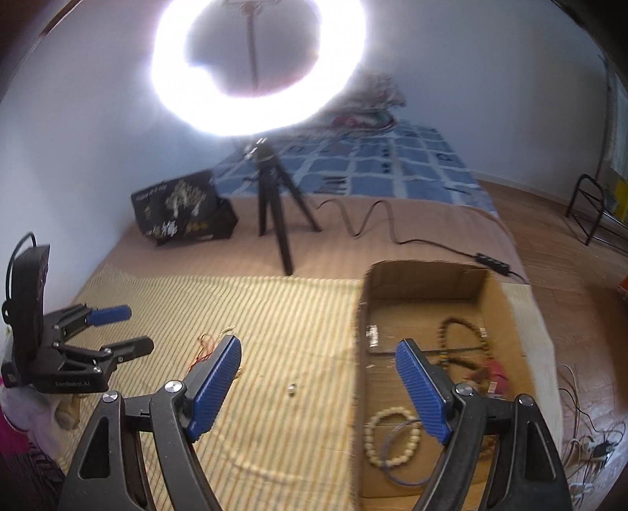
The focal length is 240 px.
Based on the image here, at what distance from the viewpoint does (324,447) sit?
7.68 inches

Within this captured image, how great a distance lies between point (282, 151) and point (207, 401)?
0.96 metres

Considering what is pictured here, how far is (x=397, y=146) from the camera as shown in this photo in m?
0.84

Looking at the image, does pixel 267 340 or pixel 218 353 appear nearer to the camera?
pixel 218 353

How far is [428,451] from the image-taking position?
6.65 inches

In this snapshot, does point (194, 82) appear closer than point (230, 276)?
Yes

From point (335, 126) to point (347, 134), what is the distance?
64 mm

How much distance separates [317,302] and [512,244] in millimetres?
422

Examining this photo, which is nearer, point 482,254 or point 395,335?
point 395,335

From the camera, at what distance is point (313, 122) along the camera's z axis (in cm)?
93.0

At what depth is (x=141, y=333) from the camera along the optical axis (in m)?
0.31

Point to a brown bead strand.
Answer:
[465,338]

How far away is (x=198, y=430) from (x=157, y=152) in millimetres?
875

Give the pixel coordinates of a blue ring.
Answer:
[400, 452]

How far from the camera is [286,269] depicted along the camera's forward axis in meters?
0.38

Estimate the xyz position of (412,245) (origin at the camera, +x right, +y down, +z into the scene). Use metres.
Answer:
(0.166, -0.047, 0.389)

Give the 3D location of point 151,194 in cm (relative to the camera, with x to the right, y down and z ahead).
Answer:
(-34.8, -16.7, 40.7)

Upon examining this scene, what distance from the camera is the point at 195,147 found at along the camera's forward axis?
30.95 inches

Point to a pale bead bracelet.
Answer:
(389, 436)

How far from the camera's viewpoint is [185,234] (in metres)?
0.44

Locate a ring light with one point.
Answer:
(255, 67)
